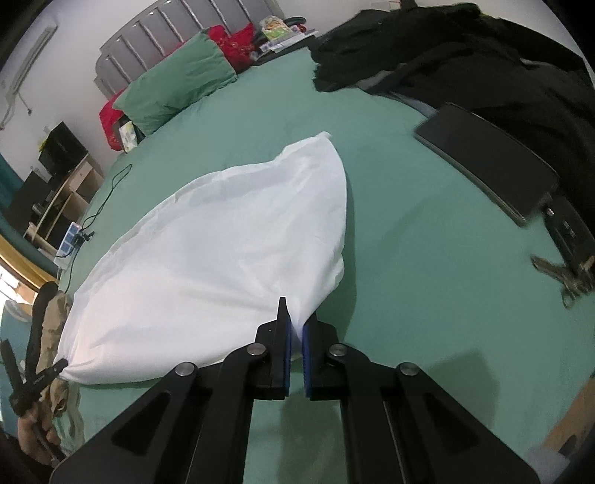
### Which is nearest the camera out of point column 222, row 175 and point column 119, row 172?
Point column 222, row 175.

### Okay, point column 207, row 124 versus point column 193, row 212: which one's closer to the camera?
Point column 193, row 212.

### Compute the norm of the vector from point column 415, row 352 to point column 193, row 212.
10.3 inches.

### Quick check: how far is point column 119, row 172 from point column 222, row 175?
40.1 inches.

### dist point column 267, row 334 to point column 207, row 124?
24.6 inches.

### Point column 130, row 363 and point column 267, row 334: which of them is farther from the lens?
Point column 130, row 363.

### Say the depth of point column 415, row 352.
4.8 inches.

